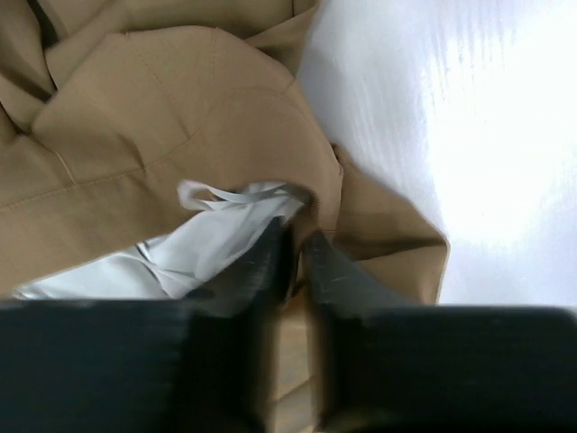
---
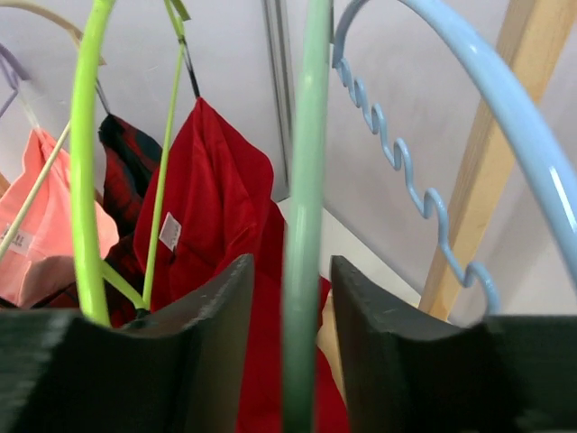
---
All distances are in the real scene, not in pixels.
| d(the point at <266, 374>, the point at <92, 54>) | 347 millimetres |
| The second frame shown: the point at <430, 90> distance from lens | 426 millimetres |
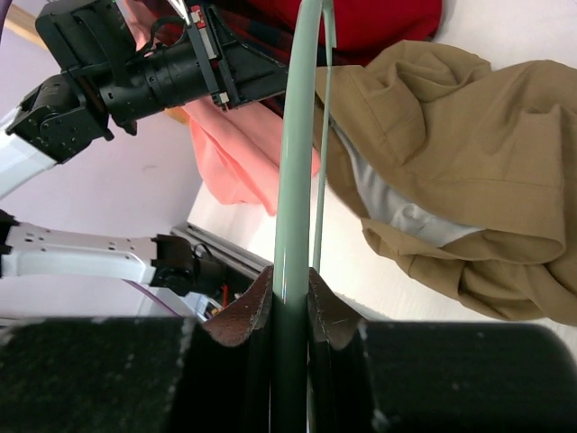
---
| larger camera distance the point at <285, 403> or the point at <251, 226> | the point at <251, 226> |
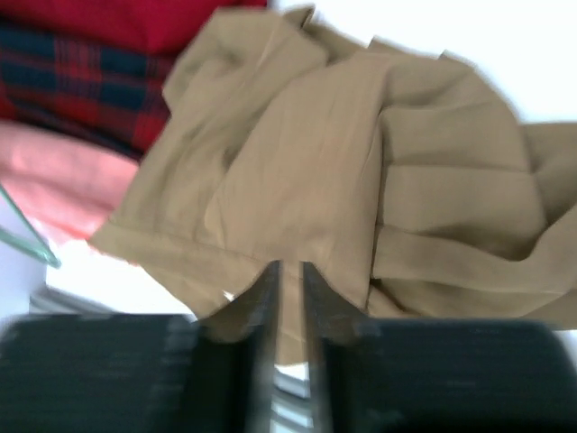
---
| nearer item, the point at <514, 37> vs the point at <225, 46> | the point at <514, 37> |
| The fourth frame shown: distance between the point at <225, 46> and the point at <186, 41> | 80 millimetres |
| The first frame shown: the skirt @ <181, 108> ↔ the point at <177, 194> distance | 50 millimetres |
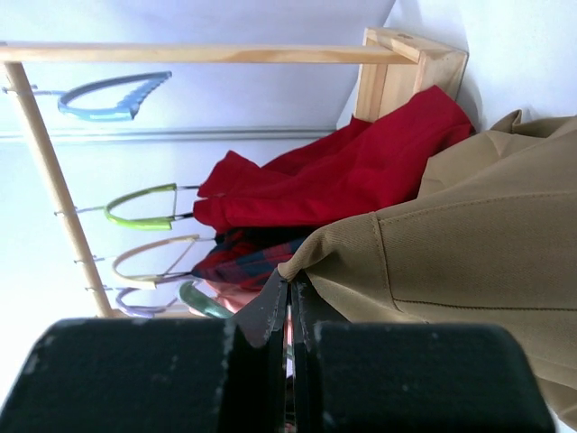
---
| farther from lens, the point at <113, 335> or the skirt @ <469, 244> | the skirt @ <469, 244> |
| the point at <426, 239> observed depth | 147 millimetres |
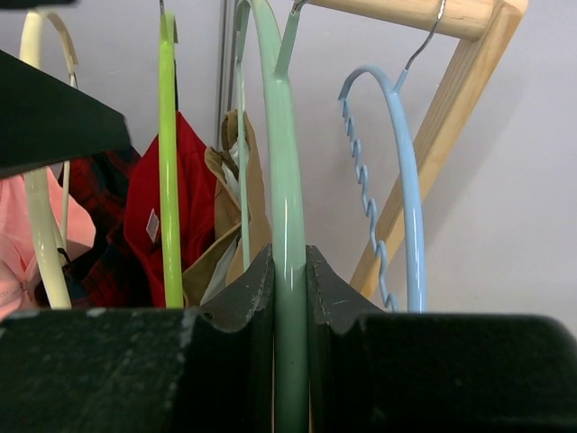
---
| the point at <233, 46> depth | 674 millimetres |
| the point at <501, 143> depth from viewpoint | 416 millimetres |
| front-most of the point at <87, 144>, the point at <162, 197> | the point at <87, 144> |
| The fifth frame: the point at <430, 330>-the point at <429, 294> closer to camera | the point at <430, 330> |
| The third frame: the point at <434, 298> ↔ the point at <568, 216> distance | 157 millimetres |
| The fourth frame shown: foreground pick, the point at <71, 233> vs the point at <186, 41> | the point at <186, 41> |
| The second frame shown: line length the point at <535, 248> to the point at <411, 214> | 196 millimetres |
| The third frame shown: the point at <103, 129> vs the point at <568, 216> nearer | the point at <568, 216> |
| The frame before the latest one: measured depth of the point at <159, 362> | 35 millimetres |
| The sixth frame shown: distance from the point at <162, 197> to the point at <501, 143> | 394 millimetres |
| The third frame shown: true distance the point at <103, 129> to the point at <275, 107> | 295 millimetres |
